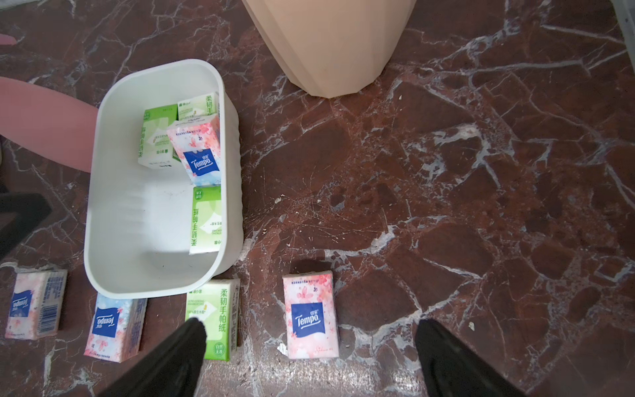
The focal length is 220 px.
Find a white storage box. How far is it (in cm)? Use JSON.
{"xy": [140, 262], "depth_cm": 28.3}
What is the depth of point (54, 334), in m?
0.291
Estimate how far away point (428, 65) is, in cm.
28.5
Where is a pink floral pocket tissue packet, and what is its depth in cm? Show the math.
Location: (309, 306)
Opposite edges: (286, 317), (335, 313)
Size in pixels = √((335 - 286)² + (317 - 313)²) = 49 px
Real size ≈ 5.0 cm
Depth = focal length × real size / size in pixels = 220 × 5.0 / 49 = 22.4 cm
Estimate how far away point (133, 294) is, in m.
0.220
